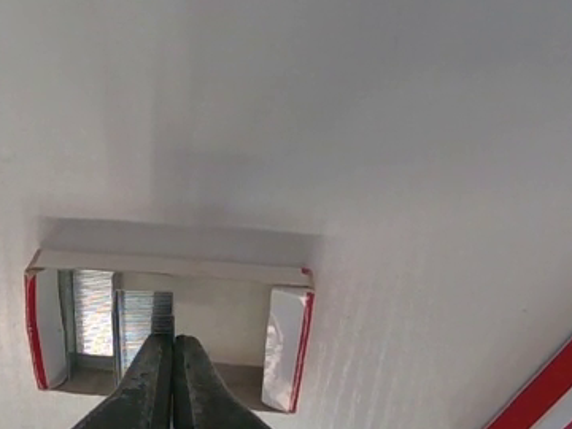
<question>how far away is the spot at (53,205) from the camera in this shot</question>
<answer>15.7 cm</answer>
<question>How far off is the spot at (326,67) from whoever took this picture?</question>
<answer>14.6 cm</answer>
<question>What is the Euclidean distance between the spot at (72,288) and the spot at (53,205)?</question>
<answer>2.3 cm</answer>
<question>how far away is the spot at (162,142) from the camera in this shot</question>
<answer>15.1 cm</answer>
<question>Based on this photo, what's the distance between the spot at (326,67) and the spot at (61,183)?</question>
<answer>6.5 cm</answer>
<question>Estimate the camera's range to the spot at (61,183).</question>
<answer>15.5 cm</answer>
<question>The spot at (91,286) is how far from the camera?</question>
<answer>16.6 cm</answer>
